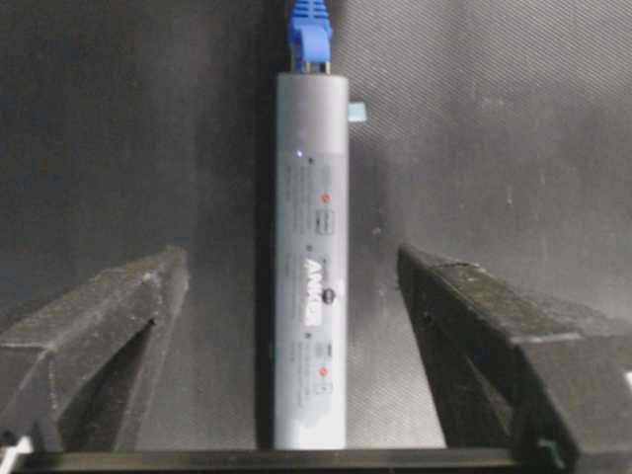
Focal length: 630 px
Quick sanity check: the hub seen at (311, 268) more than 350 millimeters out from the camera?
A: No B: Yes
A: No
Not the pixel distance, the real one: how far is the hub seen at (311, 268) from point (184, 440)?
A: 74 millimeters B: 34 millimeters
A: 74 millimeters
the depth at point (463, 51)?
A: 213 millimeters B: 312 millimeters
A: 213 millimeters
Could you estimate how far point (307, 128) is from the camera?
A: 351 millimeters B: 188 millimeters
B: 188 millimeters
